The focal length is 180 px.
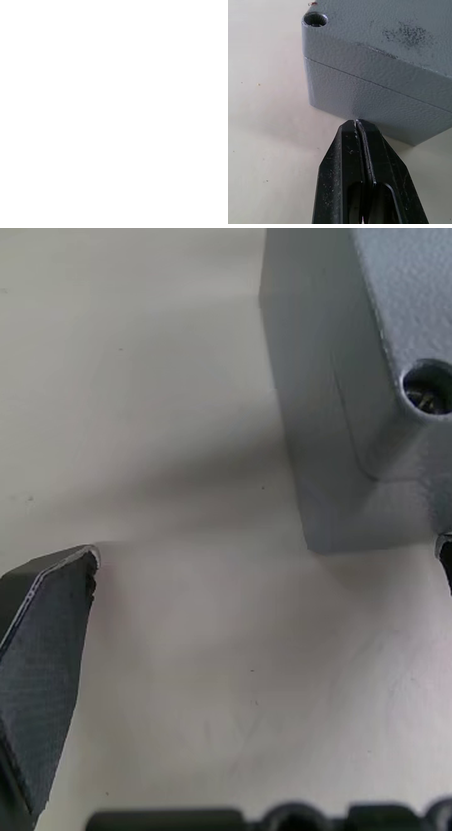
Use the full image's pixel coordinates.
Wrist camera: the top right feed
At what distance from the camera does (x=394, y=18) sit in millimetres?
65

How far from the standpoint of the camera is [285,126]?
108mm

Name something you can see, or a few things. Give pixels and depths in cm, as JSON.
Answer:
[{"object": "lid", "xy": [413, 42], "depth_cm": 6.2}]

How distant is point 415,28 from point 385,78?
0.021 meters

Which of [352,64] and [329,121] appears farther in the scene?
[329,121]

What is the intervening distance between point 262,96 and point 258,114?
0.040 feet

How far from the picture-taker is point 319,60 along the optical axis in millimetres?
66

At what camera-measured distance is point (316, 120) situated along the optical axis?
111 mm

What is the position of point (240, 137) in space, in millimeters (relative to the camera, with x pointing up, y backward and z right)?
(-14, -103, -56)

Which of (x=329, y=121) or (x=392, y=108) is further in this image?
(x=329, y=121)

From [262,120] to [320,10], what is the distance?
0.073 m

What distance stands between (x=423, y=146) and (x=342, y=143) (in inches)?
2.29

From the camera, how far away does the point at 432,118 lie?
7.5 cm

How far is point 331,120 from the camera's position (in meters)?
0.110

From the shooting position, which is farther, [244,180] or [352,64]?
[244,180]

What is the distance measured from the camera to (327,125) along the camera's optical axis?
109 millimetres

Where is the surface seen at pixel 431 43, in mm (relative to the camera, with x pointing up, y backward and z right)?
(23, -63, 31)

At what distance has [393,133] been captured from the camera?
0.315 ft
